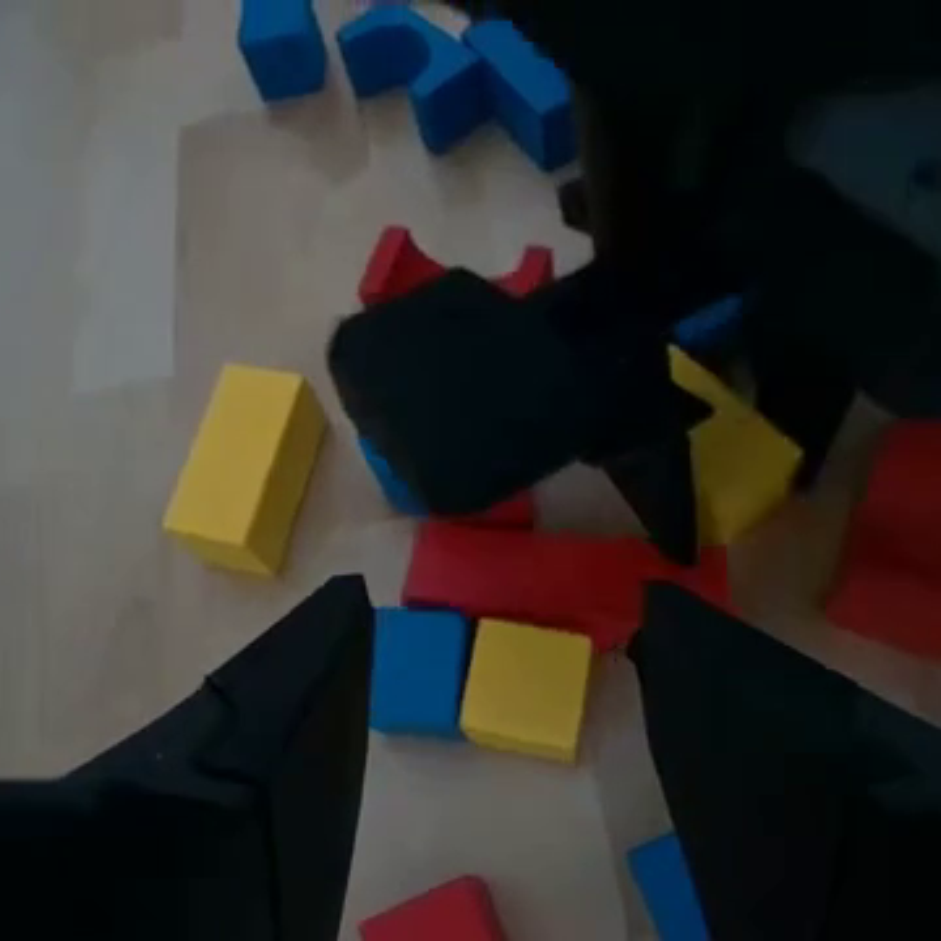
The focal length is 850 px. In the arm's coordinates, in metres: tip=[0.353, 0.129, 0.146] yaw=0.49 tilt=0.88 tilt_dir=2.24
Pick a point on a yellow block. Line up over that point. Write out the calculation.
Yellow block: pixel (524, 688)
Going straight down, the gripper lands at: (564, 787)
Offset right in the image ≈ -0.007 m
Offset up in the image ≈ 0.019 m
Image right, in the arm's axes = (cos(yaw), sin(yaw)) = (cos(0.49), sin(0.49)) = (0.882, 0.471)
Image up, in the arm's axes = (-sin(yaw), cos(yaw)) = (-0.471, 0.882)
Move = offset right × image right + offset up × image up = -0.007 × (0.882, 0.471) + 0.019 × (-0.471, 0.882) = (-0.015, 0.013) m
Target = tip + move = (0.353, 0.129) + (-0.015, 0.013) = (0.338, 0.142) m
Length of the move = √((-0.015)² + 0.013²) = 0.01985 m
Lined up before moving (within 0.02 m)? 0.01985 < 0.02, so yes
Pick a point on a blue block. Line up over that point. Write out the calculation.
Blue block: pixel (416, 665)
Going straight down, the gripper lands at: (564, 787)
Offset right in the image ≈ -0.034 m
Offset up in the image ≈ 0.027 m
Image right, in the arm's axes = (cos(yaw), sin(yaw)) = (cos(0.49), sin(0.49)) = (0.882, 0.471)
Image up, in the arm's axes = (-sin(yaw), cos(yaw)) = (-0.471, 0.882)
Move = offset right × image right + offset up × image up = -0.034 × (0.882, 0.471) + 0.027 × (-0.471, 0.882) = (-0.043, 0.008) m
Target = tip + move = (0.353, 0.129) + (-0.043, 0.008) = (0.310, 0.137) m
Length of the move = √((-0.043)² + 0.008²) = 0.044 m
Lined up before moving (within 0.02 m)? 0.044 ≥ 0.02, so no
